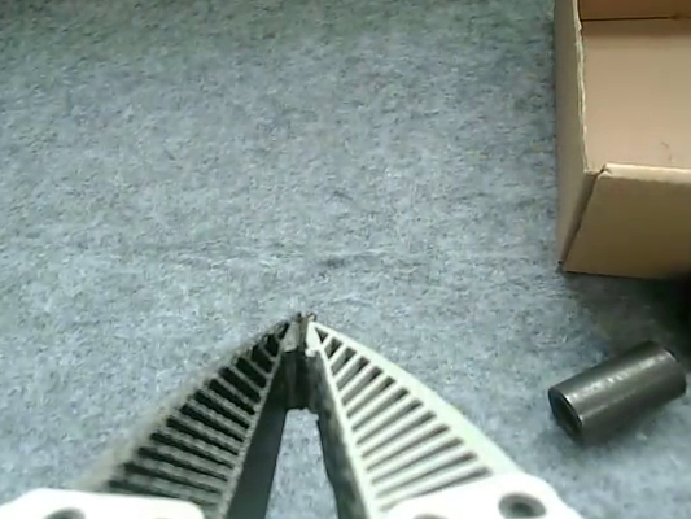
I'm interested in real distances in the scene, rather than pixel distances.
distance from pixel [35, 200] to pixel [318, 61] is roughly 15 cm
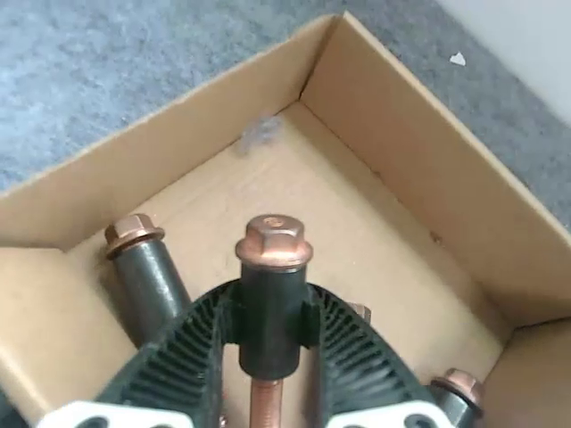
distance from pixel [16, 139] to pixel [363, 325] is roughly 14 cm
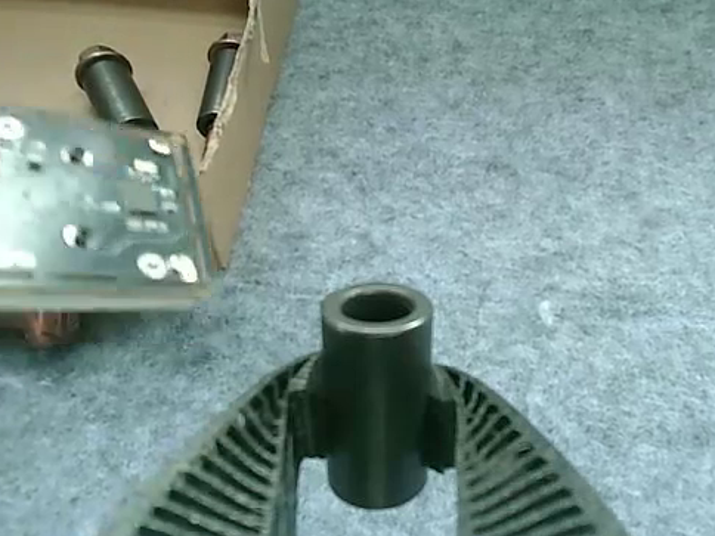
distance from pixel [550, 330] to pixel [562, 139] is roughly 8 cm
